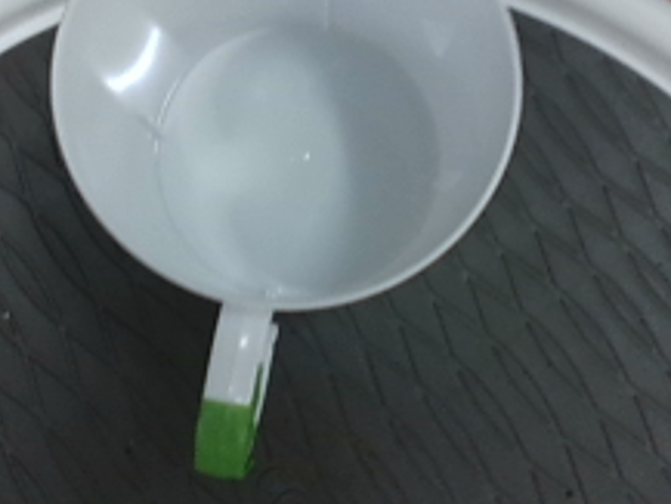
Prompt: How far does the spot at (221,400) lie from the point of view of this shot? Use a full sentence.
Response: The estimated depth of the spot at (221,400) from the camera is 14.7 centimetres.

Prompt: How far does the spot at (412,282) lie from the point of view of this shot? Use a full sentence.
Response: The estimated depth of the spot at (412,282) from the camera is 22.2 centimetres.

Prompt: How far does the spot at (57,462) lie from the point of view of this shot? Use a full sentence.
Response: The estimated depth of the spot at (57,462) from the camera is 21.7 centimetres.

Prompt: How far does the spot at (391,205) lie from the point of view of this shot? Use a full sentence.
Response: The estimated depth of the spot at (391,205) from the camera is 21.4 centimetres.

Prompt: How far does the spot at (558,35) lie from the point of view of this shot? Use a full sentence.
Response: The estimated depth of the spot at (558,35) from the camera is 22.9 centimetres.

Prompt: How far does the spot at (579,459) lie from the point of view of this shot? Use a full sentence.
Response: The estimated depth of the spot at (579,459) from the camera is 21.7 centimetres.

